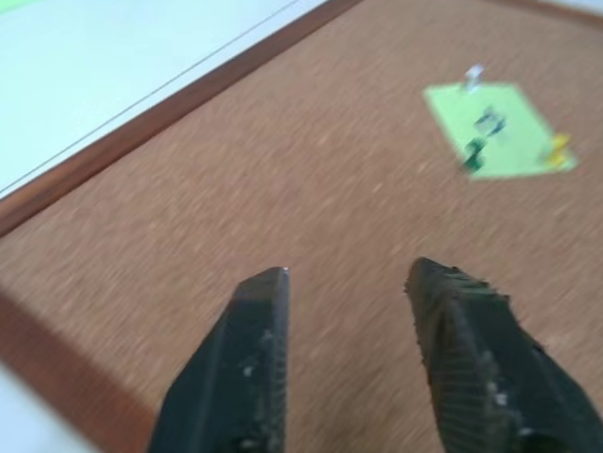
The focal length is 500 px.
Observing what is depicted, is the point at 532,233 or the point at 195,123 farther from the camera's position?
the point at 195,123

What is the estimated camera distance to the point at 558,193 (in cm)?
22.0

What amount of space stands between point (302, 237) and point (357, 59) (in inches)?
5.97

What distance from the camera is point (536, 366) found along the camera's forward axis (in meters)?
0.064

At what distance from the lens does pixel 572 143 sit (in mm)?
247

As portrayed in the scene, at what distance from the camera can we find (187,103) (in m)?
0.265

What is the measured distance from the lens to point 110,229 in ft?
0.666

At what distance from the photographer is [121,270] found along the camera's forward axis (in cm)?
18.8

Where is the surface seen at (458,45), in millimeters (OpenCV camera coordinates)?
(102, -117, 319)

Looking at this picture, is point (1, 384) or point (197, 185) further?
point (197, 185)

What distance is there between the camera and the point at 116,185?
0.222 metres

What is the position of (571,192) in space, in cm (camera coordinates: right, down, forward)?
(12.3, -1.6, 22.1)

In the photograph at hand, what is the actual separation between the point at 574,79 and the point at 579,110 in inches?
1.38

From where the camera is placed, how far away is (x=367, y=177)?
0.227 metres

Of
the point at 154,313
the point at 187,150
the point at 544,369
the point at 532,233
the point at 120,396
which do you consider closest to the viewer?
the point at 544,369

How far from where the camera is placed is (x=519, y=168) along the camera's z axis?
0.231m

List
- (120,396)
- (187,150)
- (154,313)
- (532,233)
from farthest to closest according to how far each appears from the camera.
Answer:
1. (187,150)
2. (532,233)
3. (154,313)
4. (120,396)

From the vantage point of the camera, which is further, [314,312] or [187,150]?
[187,150]

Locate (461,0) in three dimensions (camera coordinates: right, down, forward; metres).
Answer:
(0.120, -0.170, 0.370)

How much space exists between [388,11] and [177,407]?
1.149ft

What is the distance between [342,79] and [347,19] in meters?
0.084

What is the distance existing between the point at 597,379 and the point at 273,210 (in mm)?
134

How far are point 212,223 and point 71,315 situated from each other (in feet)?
0.208
